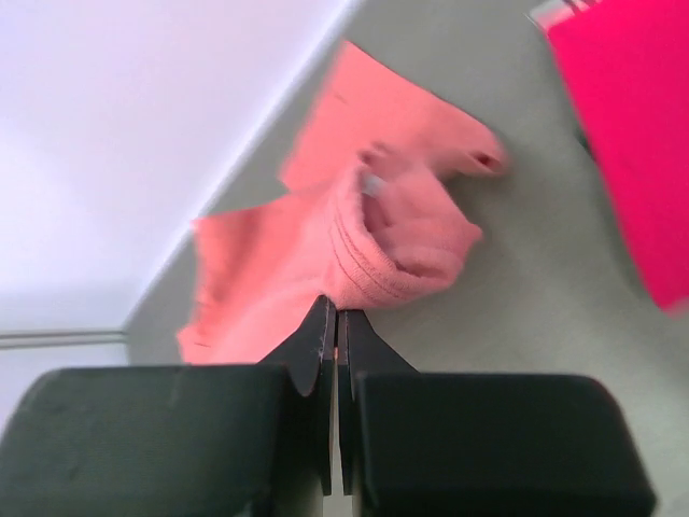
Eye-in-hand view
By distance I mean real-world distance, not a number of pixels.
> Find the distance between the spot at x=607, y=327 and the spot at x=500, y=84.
Between the spot at x=607, y=327 and the spot at x=500, y=84, the distance is 21.2 centimeters.
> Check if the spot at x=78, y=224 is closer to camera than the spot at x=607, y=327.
No.
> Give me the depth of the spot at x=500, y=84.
Relative to the camera, the spot at x=500, y=84 sits at a depth of 35.4 centimeters.
